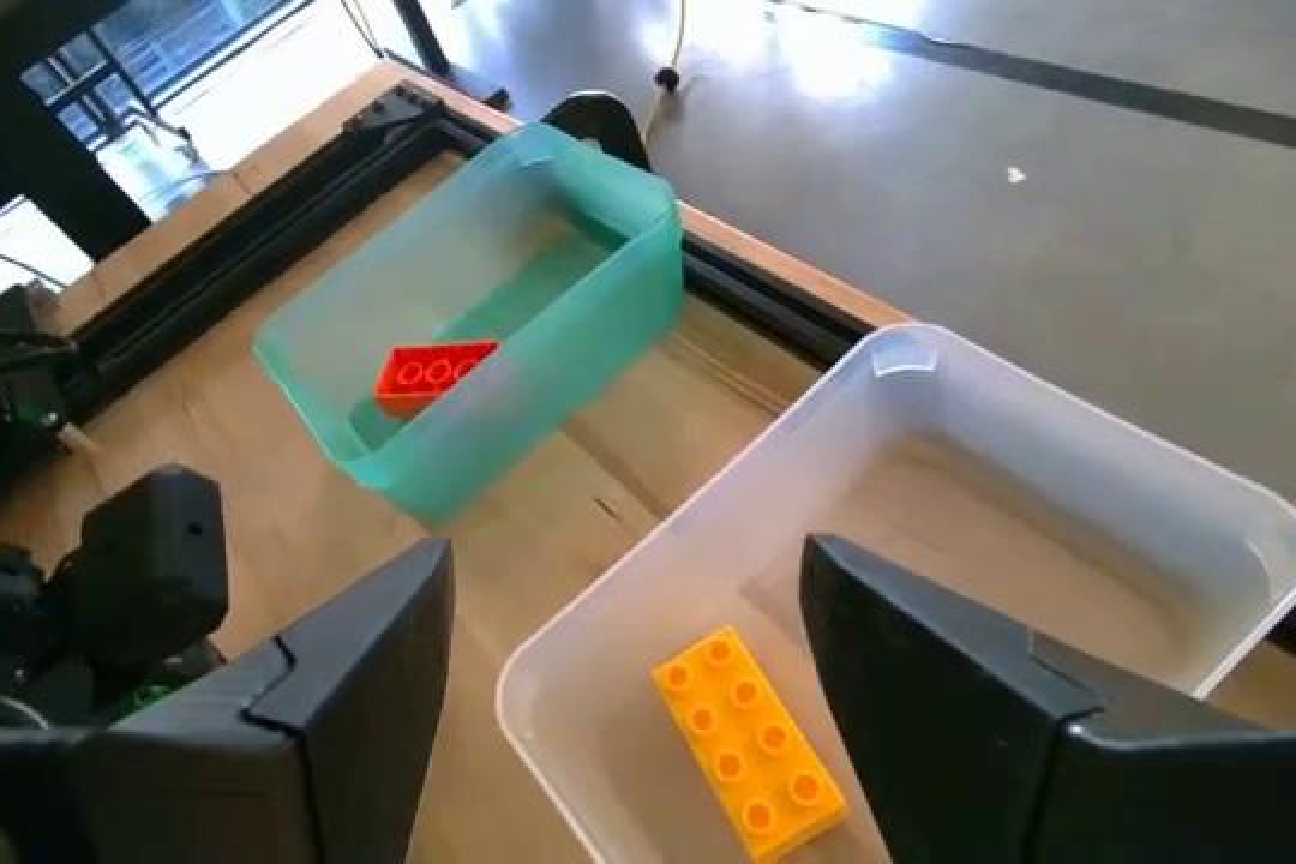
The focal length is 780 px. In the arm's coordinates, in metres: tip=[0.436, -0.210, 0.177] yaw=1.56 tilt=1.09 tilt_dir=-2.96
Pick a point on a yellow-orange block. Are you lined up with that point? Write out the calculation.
Yellow-orange block: at (742, 733)
Spot straight below the gripper: (785, 830)
Gap right in the image ≈ -0.008 m
Gap up in the image ≈ 0.028 m
Image right, in the arm's axes = (cos(yaw), sin(yaw)) = (cos(1.56), sin(1.56)) = (0.011, 1.000)
Image up, in the arm's axes = (-sin(yaw), cos(yaw)) = (-1.000, 0.011)
Move = gap right · image right + gap up · image up = -0.008 · (0.011, 1.000) + 0.028 · (-1.000, 0.011) = (-0.028, -0.008) m
New position = tip + move = (0.436, -0.210) + (-0.028, -0.008) = (0.408, -0.218) m
Distance to move = √((-0.028)² + (-0.008)²) = 0.029 m
Lined up (within 0.02 m)? 0.029 ≥ 0.02, so no
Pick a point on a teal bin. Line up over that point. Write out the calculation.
Teal bin: at (608, 289)
Spot straight below the gripper: (785, 830)
Gap right in the image ≈ -0.033 m
Gap up in the image ≈ 0.207 m
Image right, in the arm's axes = (cos(yaw), sin(yaw)) = (cos(1.56), sin(1.56)) = (0.011, 1.000)
Image up, in the arm's axes = (-sin(yaw), cos(yaw)) = (-1.000, 0.011)
Move = gap right · image right + gap up · image up = -0.033 · (0.011, 1.000) + 0.207 · (-1.000, 0.011) = (-0.207, -0.031) m
New position = tip + move = (0.436, -0.210) + (-0.207, -0.031) = (0.229, -0.241) m
Distance to move = √((-0.207)² + (-0.031)²) = 0.209 m
Lined up before the move (within 0.02 m)? 0.209 ≥ 0.02, so no
